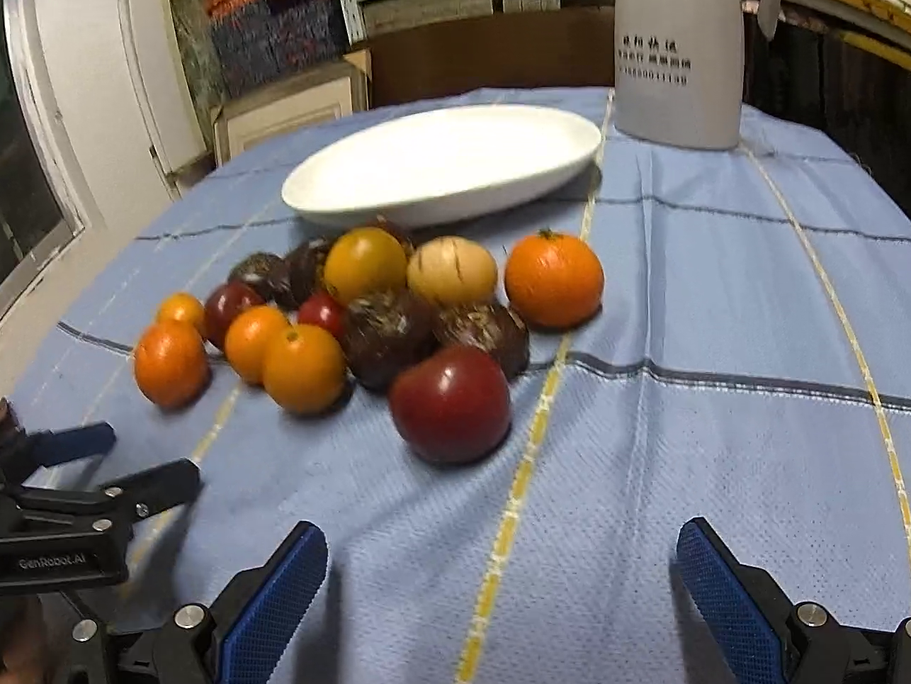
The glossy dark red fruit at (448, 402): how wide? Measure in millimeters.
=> 38 millimeters
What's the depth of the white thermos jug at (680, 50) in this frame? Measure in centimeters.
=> 27.6 centimeters
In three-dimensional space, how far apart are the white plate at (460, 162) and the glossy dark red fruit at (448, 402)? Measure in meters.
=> 0.293 meters
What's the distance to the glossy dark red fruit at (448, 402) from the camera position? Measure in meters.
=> 0.133 meters
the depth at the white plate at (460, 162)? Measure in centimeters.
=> 33.9 centimeters
